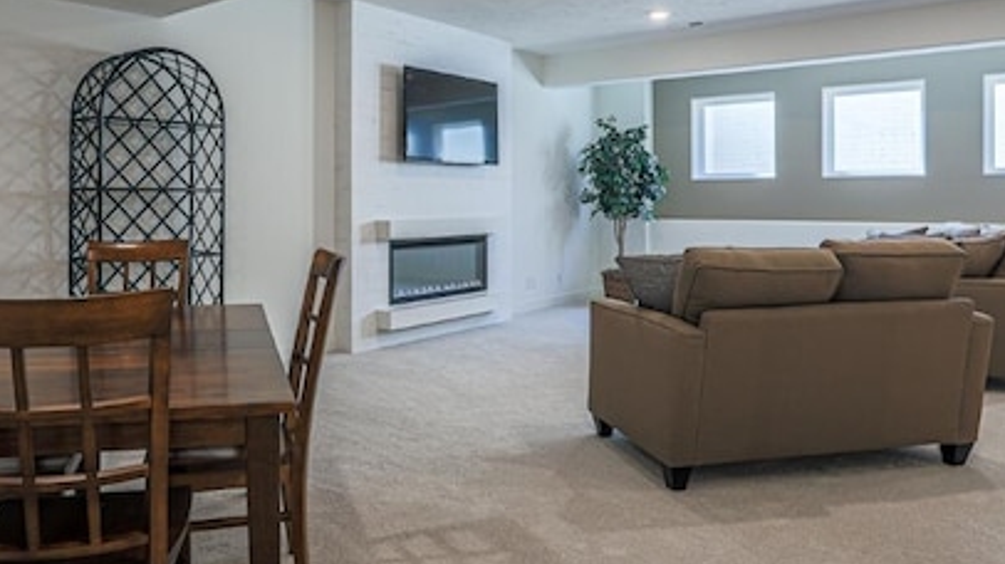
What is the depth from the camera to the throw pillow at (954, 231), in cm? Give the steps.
Edges: (927, 231), (982, 231)
Actual size across the view ≈ 37.9 cm
Size in pixels = 982 - 927 = 55 px
Focal length ≈ 760 px
Depth = focal length * actual size / size in pixels = 760 * 37.9 / 55 = 523.7 cm
